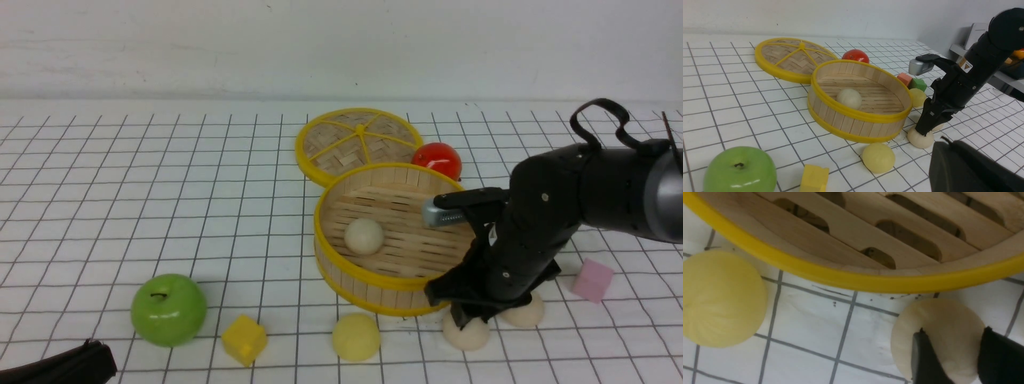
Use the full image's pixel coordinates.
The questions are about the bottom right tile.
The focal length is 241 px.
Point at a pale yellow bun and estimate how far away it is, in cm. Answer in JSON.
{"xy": [720, 299], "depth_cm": 12.3}
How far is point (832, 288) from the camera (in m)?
0.150
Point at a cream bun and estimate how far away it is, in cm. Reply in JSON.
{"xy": [949, 320], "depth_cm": 11.9}
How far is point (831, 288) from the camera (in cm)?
15.0
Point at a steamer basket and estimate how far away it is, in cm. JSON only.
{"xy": [843, 281], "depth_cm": 8.8}
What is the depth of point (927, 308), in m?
0.124
